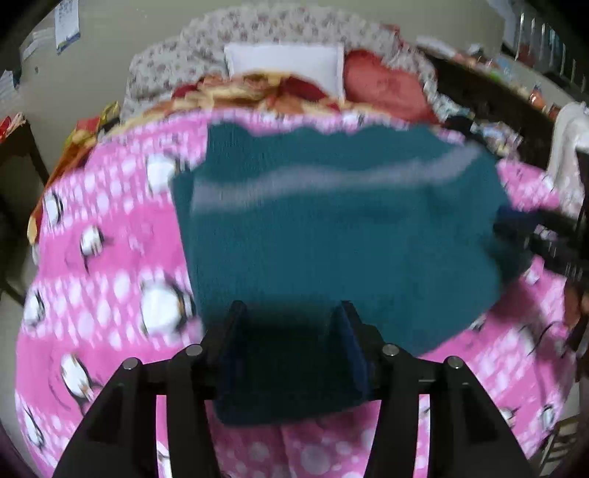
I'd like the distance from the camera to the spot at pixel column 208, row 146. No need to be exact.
~19 cm.
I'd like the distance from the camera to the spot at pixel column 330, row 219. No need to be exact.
~16 cm.
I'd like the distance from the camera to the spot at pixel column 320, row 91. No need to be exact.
~51 cm.
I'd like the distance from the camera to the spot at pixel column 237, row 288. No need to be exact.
~14 cm.
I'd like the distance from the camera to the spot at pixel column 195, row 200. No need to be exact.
~17 cm.
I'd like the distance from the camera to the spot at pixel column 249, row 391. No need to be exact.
~11 cm.
